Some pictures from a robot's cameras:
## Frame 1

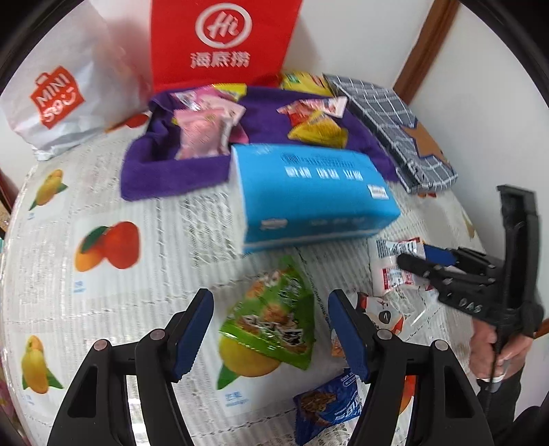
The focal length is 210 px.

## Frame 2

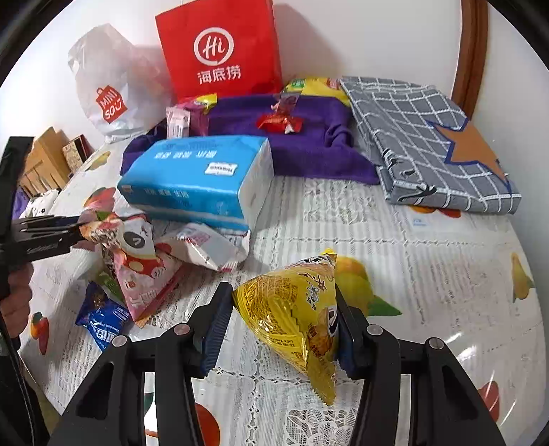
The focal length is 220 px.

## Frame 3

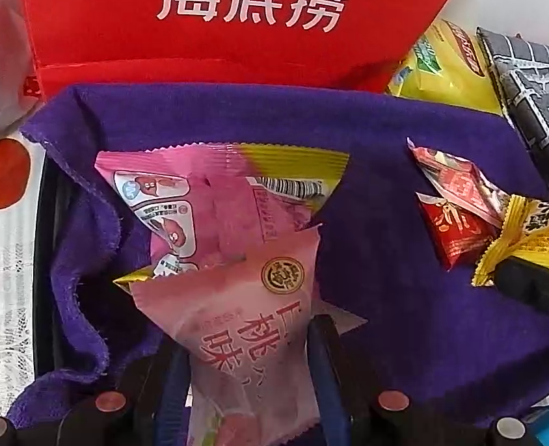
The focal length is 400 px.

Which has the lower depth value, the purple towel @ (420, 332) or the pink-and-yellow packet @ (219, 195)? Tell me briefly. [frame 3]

Looks like the pink-and-yellow packet.

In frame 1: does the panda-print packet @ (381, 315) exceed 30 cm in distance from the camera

No

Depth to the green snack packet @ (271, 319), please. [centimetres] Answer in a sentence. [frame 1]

The camera is 13.5 cm from the green snack packet @ (271, 319).

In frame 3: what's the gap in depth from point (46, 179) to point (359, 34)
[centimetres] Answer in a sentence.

I'd say 4.5 cm.

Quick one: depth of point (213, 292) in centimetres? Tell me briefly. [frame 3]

10.7 cm from the camera.

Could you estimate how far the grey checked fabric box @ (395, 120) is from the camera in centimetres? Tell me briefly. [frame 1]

About 38.8 cm from the camera.

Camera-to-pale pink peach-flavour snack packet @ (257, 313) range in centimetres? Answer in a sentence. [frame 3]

The pale pink peach-flavour snack packet @ (257, 313) sits about 11.0 cm away.

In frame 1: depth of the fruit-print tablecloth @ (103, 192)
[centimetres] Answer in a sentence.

It's roughly 18.5 cm from the lens.

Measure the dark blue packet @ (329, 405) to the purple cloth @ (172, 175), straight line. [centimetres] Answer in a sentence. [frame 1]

I get 24.2 cm.

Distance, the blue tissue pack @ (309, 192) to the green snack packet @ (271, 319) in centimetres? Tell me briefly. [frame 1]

Best guess: 9.7 cm.

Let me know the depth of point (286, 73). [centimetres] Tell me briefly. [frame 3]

Close to 22.1 cm.

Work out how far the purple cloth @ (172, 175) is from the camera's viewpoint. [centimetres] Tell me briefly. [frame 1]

Looks like 18.3 cm.

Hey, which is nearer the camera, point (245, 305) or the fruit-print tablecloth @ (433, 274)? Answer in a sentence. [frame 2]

Pretty sure it's point (245, 305).

